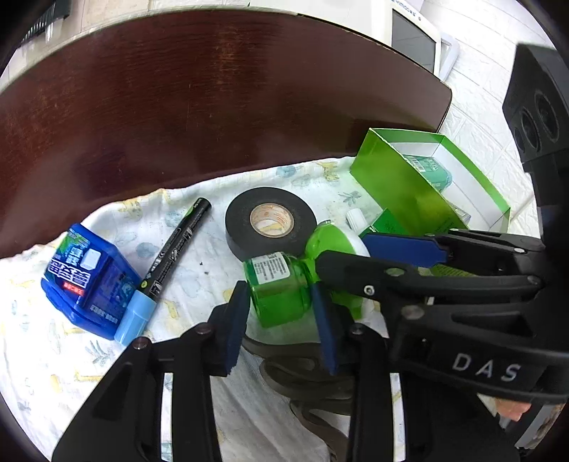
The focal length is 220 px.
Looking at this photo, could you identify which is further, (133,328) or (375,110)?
(375,110)

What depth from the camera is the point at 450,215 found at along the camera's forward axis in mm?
163

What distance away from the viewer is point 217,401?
0.10 metres

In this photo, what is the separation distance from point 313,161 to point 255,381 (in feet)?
0.71

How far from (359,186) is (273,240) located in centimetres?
15.1

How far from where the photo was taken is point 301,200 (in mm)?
195

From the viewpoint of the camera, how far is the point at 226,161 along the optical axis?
0.595 ft

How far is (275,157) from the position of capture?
20.5cm

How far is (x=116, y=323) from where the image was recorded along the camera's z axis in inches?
4.13

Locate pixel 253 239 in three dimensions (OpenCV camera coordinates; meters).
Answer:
(-0.025, 0.004, 0.163)

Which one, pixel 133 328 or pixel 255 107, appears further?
pixel 255 107

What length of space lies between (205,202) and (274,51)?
0.14m

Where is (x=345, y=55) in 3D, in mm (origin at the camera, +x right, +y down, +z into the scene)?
(52, -156, 139)

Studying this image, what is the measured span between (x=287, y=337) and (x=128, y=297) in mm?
116

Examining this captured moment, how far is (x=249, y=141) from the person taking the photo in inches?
6.97

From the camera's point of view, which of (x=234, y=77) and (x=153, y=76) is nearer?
(x=153, y=76)

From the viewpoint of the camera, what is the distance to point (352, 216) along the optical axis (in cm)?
21.5

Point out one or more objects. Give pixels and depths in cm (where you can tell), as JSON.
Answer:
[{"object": "patterned white cloth", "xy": [53, 355]}, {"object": "black tape roll", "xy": [270, 221], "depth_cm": 17.6}, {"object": "blue gum box", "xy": [85, 277]}]
